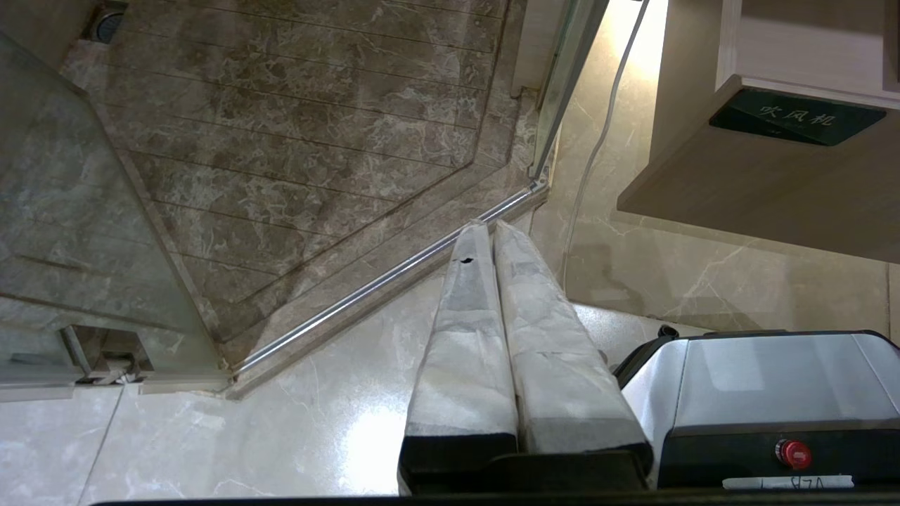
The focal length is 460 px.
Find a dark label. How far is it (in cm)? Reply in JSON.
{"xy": [767, 113], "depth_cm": 31.1}
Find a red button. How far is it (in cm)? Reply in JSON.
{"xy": [795, 455], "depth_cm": 41.5}
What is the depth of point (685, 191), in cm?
45.5
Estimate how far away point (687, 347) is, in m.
0.442
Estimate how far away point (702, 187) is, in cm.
43.7
